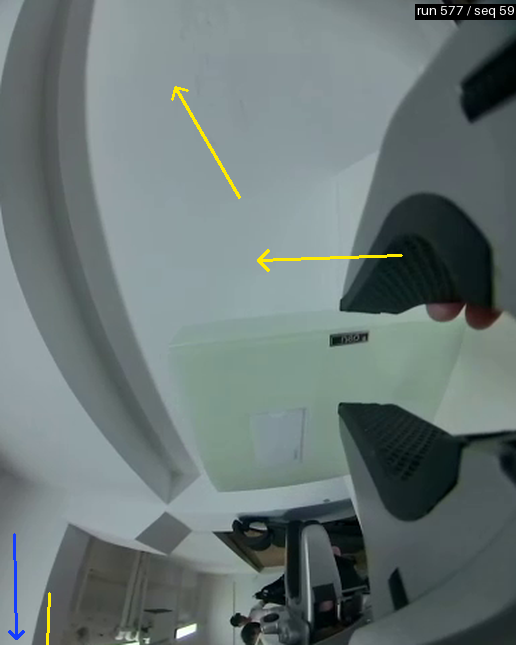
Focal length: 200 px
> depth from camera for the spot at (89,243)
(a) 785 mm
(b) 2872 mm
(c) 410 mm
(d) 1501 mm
c
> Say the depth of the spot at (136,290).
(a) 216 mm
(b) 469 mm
b
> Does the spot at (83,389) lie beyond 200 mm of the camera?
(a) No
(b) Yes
b
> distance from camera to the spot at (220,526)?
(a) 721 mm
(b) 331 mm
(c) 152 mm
a
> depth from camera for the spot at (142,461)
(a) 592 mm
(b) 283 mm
a
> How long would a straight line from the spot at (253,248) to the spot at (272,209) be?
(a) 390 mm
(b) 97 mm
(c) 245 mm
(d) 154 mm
b
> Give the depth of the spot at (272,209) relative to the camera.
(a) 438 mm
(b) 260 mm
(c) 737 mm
a
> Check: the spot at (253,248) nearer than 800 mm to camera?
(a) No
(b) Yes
b
